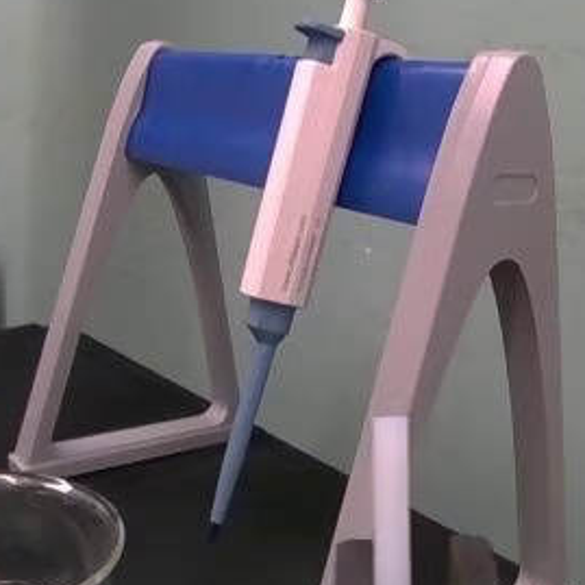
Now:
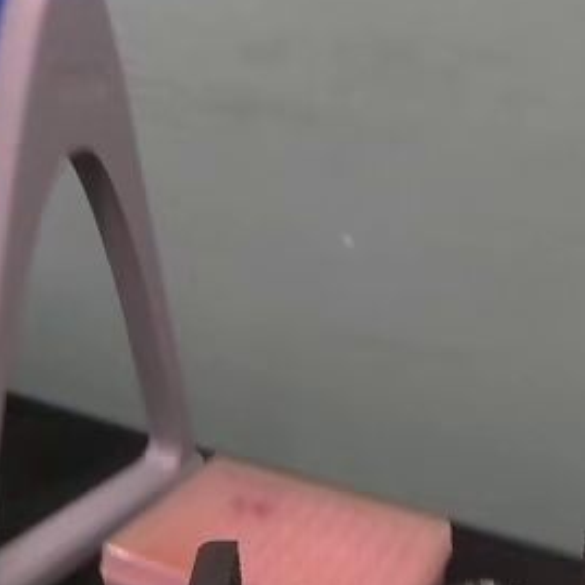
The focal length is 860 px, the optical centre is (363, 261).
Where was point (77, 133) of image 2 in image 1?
[505, 244]
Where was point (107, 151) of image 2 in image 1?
[529, 264]
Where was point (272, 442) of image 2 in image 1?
out of view
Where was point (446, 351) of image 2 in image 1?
out of view
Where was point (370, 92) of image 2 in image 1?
out of view
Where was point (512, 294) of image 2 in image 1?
out of view
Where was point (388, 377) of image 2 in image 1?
out of view
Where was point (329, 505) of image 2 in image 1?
out of view
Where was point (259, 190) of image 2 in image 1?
out of view
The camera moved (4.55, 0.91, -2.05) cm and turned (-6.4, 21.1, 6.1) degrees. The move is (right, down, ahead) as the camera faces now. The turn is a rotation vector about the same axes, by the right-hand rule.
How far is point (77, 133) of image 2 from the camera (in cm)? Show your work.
Same point in image 1: (505, 244)
Lens distortion: small
Without the rotation = (505, 244) rotated by (6.4, -21.1, -6.1) degrees = (177, 148)
Parallax in x = 177 - 77 = 100 px
Pixels from centre = 177 - 363 = -186 px
Depth = (focal length * move right - pixels from centre * move ahead) / parallax = (860 * 4.55 - (-186) * (-2.05)) / 100 = (3913 - 381.3) / 100 = 3531.7 / 100 = 35.3 cm
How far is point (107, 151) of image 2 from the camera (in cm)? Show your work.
Same point in image 1: (529, 264)
Lens distortion: small
Without the rotation = (529, 264) rotated by (6.4, -21.1, -6.1) degrees = (203, 166)
Parallax in x = 203 - 107 = 96 px
Pixels from centre = 203 - 363 = -160 px
Depth = (focal length * move right - pixels from centre * move ahead) / parallax = (860 * 4.55 - (-160) * (-2.05)) / 96 = (3913 - 328) / 96 = 3585 / 96 = 37.3 cm
